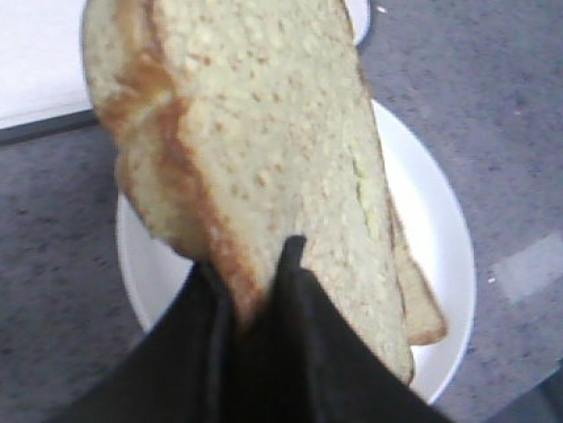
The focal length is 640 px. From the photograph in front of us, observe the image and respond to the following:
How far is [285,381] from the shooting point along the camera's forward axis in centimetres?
9.7

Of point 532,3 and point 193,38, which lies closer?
point 193,38

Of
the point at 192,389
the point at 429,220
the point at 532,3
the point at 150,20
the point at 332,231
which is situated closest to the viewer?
the point at 192,389

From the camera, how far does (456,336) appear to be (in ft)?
1.082

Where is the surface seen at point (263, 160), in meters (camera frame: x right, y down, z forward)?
(-0.004, -0.010, 0.122)

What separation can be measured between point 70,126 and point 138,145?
0.641 ft

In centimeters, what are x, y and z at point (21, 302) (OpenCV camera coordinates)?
(-10.7, 3.7, 26.5)

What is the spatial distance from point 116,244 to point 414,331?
14.6cm

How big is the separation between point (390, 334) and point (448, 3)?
32.5cm

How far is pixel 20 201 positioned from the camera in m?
0.275

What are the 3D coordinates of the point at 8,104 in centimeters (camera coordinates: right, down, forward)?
(-12.1, -4.7, 27.9)

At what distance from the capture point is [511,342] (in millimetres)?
365

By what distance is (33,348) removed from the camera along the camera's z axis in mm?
262

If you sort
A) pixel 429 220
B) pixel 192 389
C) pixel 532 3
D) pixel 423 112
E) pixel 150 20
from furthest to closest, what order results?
pixel 532 3 → pixel 423 112 → pixel 429 220 → pixel 150 20 → pixel 192 389

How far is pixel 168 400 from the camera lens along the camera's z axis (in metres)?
0.074

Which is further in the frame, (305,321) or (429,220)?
(429,220)

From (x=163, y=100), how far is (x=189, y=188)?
0.015m

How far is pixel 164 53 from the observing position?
0.105 m

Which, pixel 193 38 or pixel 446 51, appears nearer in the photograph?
pixel 193 38

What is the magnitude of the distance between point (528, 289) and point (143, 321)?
23.1 cm

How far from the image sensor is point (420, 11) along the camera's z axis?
41.4 centimetres

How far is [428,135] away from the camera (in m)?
0.385

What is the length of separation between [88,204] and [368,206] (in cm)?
16.5
